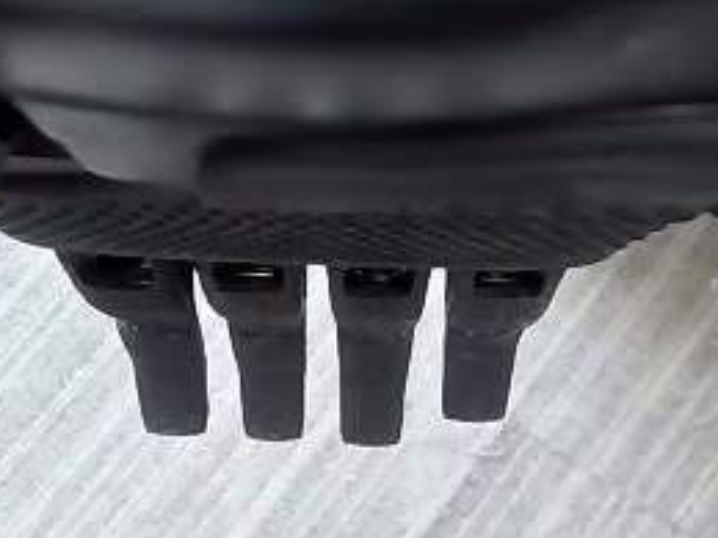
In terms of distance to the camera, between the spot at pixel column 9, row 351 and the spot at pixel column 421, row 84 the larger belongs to the spot at pixel column 9, row 351.
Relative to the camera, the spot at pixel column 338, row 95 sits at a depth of 6.4 cm.
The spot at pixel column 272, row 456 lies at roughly 61.8 cm from the camera.
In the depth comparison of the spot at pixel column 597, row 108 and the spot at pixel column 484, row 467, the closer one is the spot at pixel column 597, row 108.
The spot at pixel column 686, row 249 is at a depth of 63.9 cm.
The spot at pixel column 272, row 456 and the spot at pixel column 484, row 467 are 15.9 cm apart.
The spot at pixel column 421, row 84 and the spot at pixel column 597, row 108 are 1.6 cm apart.
